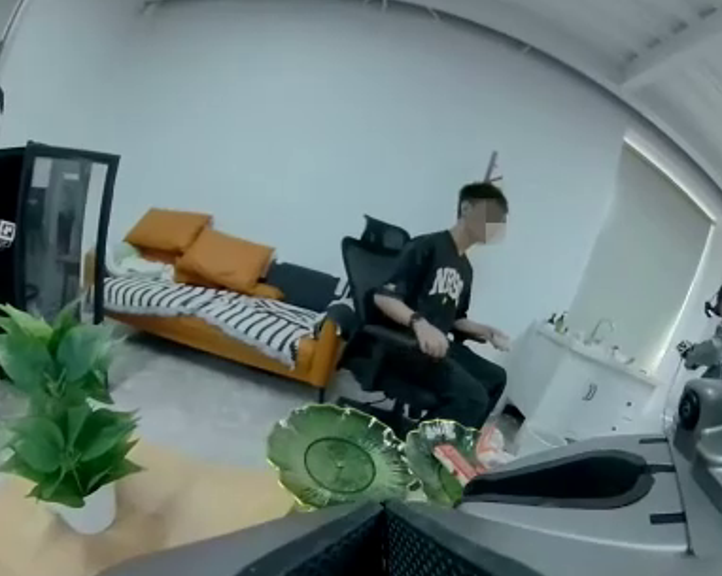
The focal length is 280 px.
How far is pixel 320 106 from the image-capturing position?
1.91 m

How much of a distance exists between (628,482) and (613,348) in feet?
8.40

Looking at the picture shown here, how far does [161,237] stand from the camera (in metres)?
1.80

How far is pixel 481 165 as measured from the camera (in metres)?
1.87

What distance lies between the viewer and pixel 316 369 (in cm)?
141.0

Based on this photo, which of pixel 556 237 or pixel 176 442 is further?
pixel 556 237

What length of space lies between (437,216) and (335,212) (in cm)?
67.9

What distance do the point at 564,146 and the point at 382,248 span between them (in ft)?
5.27

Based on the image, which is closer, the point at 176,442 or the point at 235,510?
the point at 235,510

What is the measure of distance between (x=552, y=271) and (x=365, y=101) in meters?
1.76

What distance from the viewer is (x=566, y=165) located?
1.81 metres

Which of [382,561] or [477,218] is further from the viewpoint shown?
[477,218]

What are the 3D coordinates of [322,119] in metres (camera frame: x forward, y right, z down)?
(1.920, -0.268, -1.155)

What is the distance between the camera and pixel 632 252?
1822 millimetres

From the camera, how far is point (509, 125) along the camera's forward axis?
1.82 metres

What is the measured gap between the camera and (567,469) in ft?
0.34

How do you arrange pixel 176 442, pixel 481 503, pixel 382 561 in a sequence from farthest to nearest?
pixel 176 442 → pixel 481 503 → pixel 382 561

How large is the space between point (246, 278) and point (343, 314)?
740 mm

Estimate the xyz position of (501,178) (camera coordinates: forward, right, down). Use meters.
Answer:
(1.858, 0.938, -0.788)

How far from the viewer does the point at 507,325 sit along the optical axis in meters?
1.94

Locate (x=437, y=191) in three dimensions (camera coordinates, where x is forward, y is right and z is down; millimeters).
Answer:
(1911, 499, -659)

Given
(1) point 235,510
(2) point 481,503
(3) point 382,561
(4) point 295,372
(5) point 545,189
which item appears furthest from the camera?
(5) point 545,189

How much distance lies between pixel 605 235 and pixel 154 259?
3.27 meters
